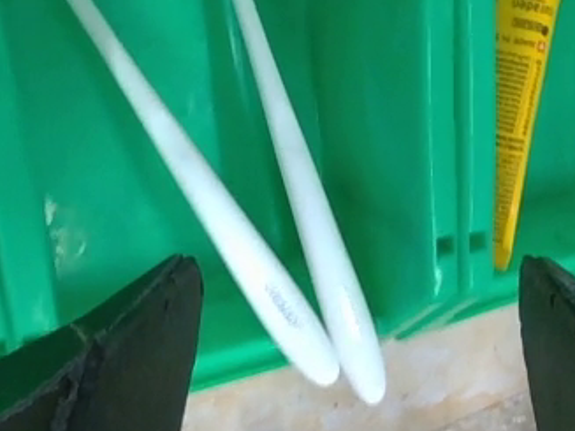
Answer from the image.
deeper of the spot at pixel (180, 321) and the yellow toothpaste tube at (526, 37)	the yellow toothpaste tube at (526, 37)
closer: the spot at pixel (496, 394) or the spot at pixel (262, 34)	the spot at pixel (262, 34)
nearer of the spot at pixel (275, 247) and the spot at pixel (229, 210)	the spot at pixel (229, 210)
lens-to-spot at pixel (181, 32) distance	24.9 cm
Euclidean distance the yellow toothpaste tube at (526, 37) to the spot at pixel (180, 321)	17.7 cm
distance camera to the spot at pixel (268, 338)	24.9 cm
